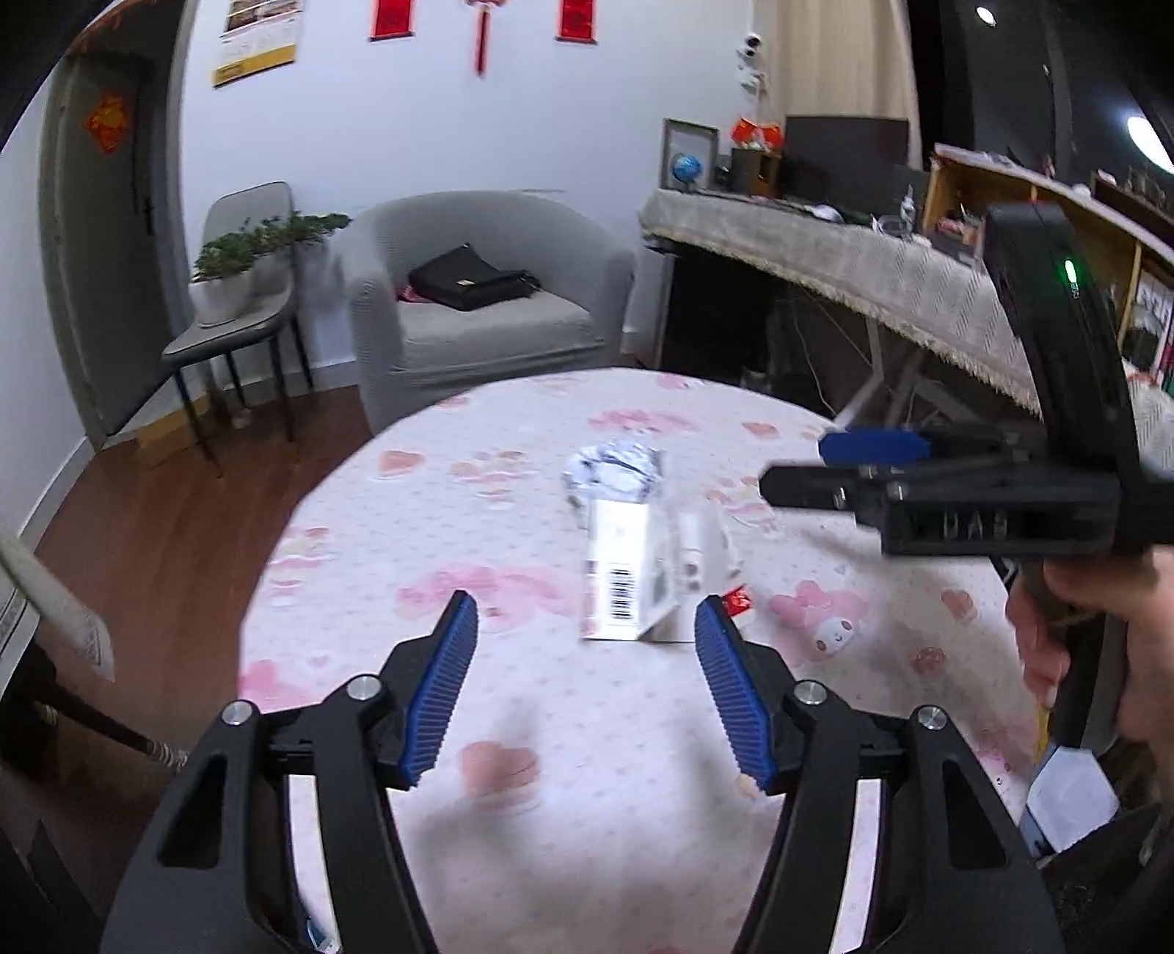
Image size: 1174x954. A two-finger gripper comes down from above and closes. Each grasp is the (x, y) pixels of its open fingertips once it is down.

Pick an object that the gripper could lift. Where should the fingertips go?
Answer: [[554, 531], [692, 546]]

